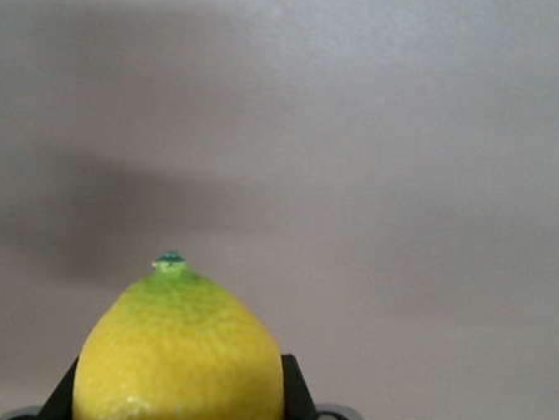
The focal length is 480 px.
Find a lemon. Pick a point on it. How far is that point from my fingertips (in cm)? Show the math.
Where the fingertips would meet: at (186, 373), depth ~ 16.4 cm
Lemon: at (178, 401), depth ~ 10.6 cm
Forward = object depth - fingertip depth = 10.6 - 16.4 = -5.8 cm
Right of the fingertips ~ 0.2 cm
Down from the fingertips ~ -1.5 cm
Straight-line distance = sqrt(forward**2 + right**2 + down**2) = sqrt((-5.8)**2 + 0.2**2 + (-1.5)**2) = 6.0 cm
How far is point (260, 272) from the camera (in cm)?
30.5
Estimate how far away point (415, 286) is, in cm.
30.7
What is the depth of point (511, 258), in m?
0.300
